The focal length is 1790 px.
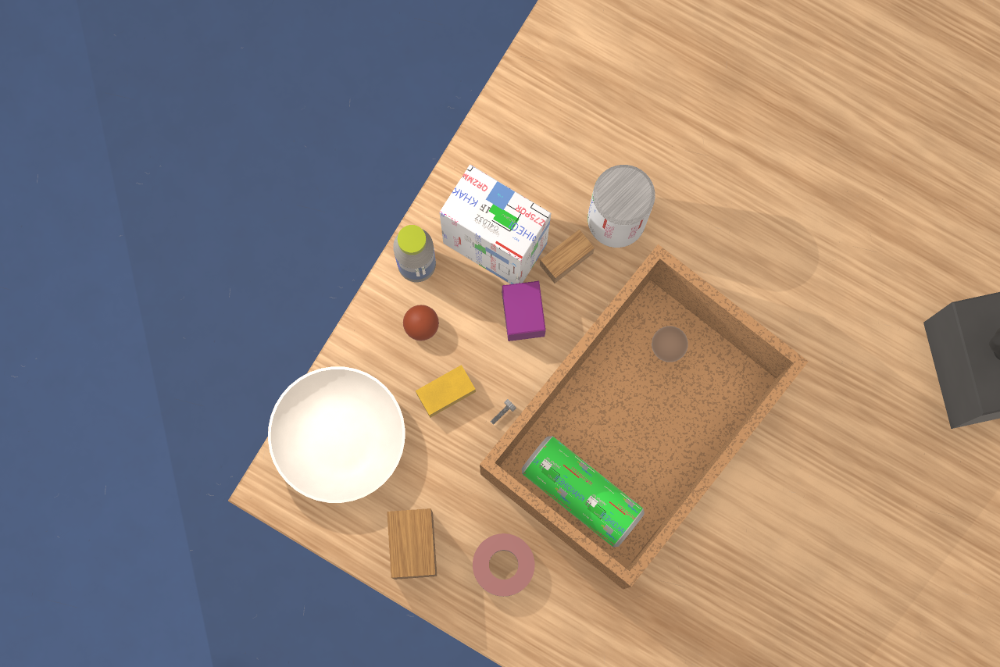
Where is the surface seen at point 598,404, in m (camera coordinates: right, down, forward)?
(0.109, 0.078, 1.980)

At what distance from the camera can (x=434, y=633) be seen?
2.812m

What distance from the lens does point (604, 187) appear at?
1.898 meters

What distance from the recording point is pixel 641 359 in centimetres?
198.8

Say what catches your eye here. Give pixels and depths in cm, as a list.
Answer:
- block (445, 391): 196.0 cm

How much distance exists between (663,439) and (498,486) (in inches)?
7.57

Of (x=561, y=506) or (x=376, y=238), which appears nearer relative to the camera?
(x=561, y=506)

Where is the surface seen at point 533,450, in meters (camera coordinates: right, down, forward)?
(0.037, 0.129, 1.971)

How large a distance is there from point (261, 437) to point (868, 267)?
3.907 ft

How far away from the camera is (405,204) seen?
9.596 ft

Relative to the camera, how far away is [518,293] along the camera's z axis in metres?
1.957

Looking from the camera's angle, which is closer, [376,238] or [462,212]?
[462,212]

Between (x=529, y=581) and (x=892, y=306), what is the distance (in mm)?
510

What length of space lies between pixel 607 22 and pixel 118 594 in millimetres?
1305

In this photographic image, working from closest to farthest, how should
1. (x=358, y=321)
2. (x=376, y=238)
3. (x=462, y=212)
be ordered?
(x=462, y=212) < (x=358, y=321) < (x=376, y=238)

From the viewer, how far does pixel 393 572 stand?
188.8 centimetres

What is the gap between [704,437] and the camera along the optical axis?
6.476 ft

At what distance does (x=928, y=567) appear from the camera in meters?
1.955
